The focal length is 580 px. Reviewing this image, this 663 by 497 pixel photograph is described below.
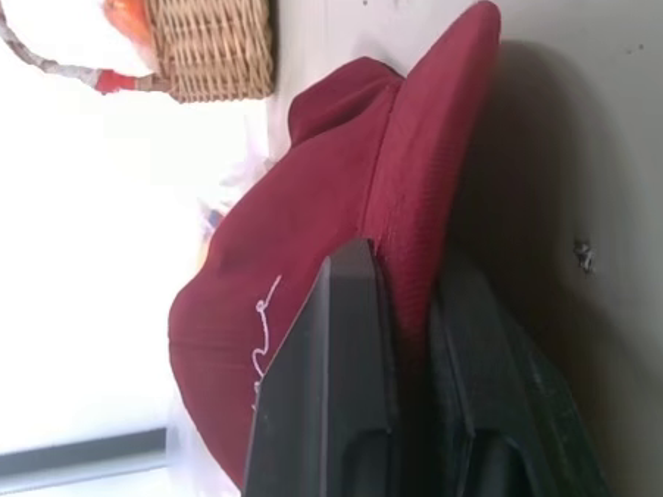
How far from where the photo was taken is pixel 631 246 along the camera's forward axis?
0.267ft

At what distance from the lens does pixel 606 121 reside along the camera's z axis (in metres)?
0.08

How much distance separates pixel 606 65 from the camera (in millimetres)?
82

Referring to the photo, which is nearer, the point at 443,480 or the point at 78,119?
the point at 443,480

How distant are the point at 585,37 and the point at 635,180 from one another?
2.4 centimetres

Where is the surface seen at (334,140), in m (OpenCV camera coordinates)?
(0.001, -0.032, 0.169)

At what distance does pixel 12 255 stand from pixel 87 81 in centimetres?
44.1

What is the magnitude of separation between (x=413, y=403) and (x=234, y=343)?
12.3 centimetres

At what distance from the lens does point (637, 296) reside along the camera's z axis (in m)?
0.08

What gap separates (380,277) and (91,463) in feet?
3.48

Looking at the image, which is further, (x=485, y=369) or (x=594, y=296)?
(x=594, y=296)

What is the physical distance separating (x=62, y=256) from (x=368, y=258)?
89.7 cm

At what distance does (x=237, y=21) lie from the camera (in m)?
0.50

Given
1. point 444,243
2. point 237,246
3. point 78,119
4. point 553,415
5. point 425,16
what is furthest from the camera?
point 78,119

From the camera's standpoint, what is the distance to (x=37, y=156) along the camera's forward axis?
31.59 inches

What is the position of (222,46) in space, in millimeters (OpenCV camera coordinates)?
(-97, -181, 508)

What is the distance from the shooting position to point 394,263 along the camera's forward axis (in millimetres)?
76

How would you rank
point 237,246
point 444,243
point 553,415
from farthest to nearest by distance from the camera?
point 237,246
point 444,243
point 553,415

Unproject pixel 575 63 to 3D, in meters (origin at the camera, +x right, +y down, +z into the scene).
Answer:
(0.038, -0.029, 0.089)

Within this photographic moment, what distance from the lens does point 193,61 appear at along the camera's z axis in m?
0.52

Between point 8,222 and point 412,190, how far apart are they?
0.90 metres

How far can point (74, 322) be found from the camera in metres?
0.93

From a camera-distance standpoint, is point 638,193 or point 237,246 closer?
point 638,193
